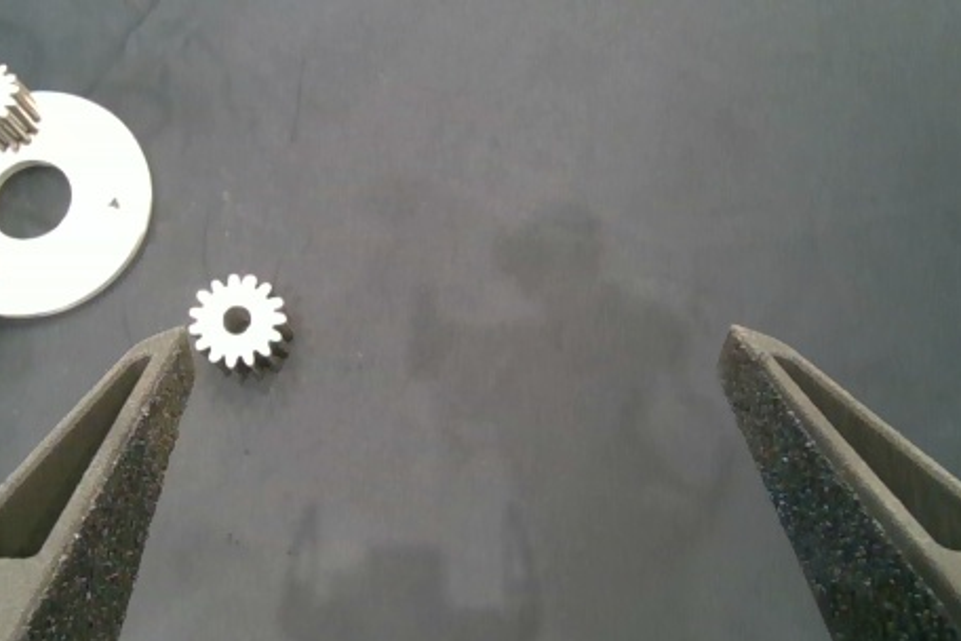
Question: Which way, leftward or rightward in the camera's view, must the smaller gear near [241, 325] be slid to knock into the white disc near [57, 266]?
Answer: Leftward

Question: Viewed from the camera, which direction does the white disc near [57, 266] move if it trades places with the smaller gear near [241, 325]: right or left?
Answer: Right

